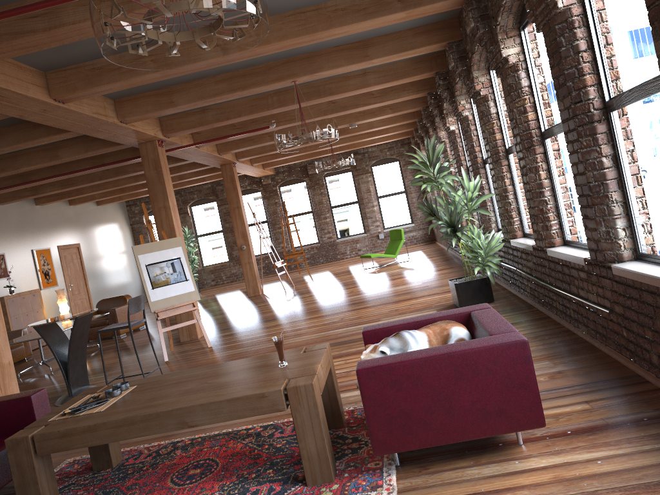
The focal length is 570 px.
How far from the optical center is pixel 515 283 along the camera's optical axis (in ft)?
22.9

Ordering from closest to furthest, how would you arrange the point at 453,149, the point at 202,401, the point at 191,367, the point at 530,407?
the point at 530,407, the point at 202,401, the point at 191,367, the point at 453,149

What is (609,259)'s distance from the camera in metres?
3.81

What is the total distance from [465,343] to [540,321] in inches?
111

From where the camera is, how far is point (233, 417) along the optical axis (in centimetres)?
301

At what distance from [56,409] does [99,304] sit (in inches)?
336

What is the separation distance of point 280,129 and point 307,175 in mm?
10868

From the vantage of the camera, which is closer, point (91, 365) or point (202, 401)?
point (202, 401)

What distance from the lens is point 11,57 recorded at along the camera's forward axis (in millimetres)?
4463

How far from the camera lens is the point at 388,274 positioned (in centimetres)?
1176

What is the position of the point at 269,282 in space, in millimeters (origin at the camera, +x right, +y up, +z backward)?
(-1659, -1694, -15720)

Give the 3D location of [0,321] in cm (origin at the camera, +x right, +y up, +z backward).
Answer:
(-259, -79, -449)

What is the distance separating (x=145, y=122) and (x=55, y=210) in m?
7.59

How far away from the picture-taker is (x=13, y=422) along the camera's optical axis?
4000mm

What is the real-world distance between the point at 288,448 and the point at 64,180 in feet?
33.1

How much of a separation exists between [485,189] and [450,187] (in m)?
1.70

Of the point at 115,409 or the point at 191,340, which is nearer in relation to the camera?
the point at 115,409

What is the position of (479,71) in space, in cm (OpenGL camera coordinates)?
(173, 173, -663)

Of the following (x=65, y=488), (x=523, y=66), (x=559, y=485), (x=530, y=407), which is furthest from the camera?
(x=523, y=66)

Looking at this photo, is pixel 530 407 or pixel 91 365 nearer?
pixel 530 407

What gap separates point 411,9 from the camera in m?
5.36

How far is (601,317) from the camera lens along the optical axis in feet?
13.6

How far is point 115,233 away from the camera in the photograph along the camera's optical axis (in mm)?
17141
